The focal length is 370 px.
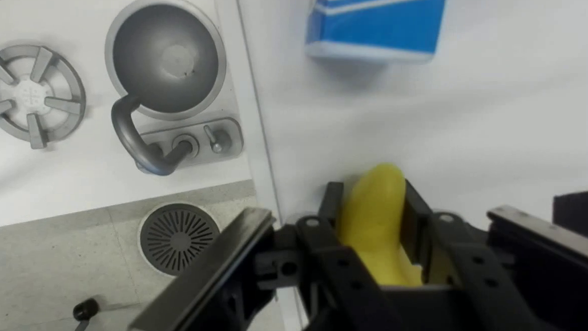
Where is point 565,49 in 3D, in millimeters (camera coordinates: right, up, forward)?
(120, 51, 160)

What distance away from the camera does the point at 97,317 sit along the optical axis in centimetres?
116.5

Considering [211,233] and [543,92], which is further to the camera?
[211,233]

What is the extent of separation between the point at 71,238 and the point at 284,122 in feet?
3.770

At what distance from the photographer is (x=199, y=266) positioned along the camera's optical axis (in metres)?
0.101

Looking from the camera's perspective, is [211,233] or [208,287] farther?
[211,233]

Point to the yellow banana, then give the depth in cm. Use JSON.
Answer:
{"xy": [372, 226], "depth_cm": 13.8}

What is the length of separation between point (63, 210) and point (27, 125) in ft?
0.441

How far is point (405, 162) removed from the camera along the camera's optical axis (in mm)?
171

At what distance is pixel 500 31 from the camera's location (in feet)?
0.517

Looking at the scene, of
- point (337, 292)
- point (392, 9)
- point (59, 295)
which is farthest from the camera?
point (59, 295)

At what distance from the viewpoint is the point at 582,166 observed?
17.4 centimetres

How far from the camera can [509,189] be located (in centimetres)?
17.6

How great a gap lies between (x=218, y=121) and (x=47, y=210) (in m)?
0.301

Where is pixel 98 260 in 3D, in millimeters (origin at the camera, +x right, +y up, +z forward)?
(-577, -280, 1109)

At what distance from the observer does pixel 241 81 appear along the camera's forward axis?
158mm

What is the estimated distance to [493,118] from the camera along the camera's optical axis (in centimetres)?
16.7

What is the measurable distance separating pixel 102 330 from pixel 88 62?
98.5cm
